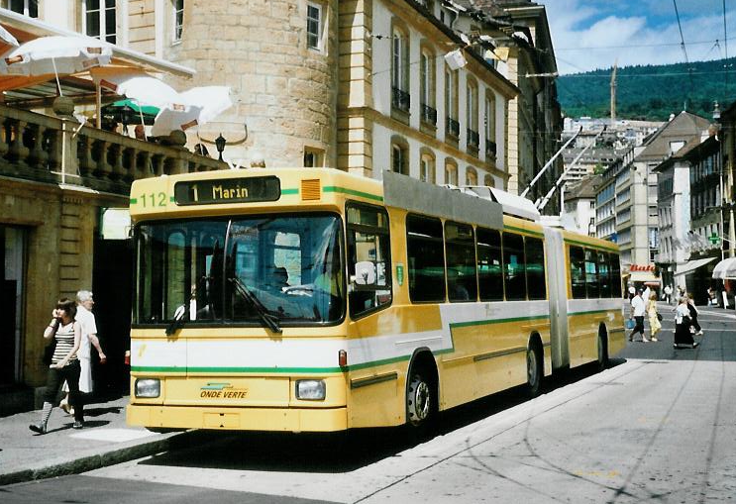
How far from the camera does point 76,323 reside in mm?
11758

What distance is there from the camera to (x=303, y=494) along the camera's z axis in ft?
26.1

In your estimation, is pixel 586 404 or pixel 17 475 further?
pixel 586 404

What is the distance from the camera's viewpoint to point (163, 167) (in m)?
16.3

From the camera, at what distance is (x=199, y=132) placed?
22.7 meters

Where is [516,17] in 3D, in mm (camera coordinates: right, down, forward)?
(9164, -14480, 57038)

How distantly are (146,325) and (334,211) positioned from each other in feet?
7.75

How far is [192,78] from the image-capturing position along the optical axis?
23.0 metres

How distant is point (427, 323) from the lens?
10.9 m

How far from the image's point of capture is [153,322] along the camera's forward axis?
31.5 ft

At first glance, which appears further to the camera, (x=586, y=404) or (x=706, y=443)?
(x=586, y=404)

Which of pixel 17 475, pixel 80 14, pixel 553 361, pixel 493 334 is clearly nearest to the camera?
pixel 17 475

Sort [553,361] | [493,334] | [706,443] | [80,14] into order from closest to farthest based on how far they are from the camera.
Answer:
[706,443], [493,334], [553,361], [80,14]

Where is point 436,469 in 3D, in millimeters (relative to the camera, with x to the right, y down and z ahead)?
(664, 2118, 9013)

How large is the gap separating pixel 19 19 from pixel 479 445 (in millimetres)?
10422

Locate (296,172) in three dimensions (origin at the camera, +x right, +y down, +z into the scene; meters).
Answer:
(-0.70, -0.78, 9.13)

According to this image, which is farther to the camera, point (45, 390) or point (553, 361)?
point (553, 361)

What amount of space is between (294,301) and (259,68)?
585 inches

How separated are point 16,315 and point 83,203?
6.57 feet

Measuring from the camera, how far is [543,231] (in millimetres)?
16257

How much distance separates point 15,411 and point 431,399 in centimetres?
602

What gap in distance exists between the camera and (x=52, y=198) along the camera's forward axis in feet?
44.9

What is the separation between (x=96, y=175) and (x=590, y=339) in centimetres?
1057
